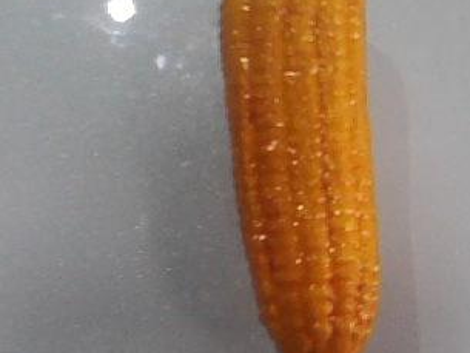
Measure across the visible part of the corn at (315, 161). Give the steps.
Actual size ≈ 4.0 cm
Endpoints: (234, 166), (371, 159)
Apparent size = √((371 − 234)² + (166 − 159)²) = 137 px
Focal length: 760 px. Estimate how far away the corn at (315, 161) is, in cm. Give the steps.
Distance from the camera = focal length × actual size / apparent size = 760 × 4.0 / 137 = 22.2 cm
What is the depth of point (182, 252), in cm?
25.5
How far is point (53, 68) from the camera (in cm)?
27.1
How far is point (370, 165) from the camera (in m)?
0.220
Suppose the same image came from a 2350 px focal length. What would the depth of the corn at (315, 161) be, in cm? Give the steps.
Distance from the camera = focal length × actual size / apparent size = 2350 × 4.0 / 137 = 68.6 cm
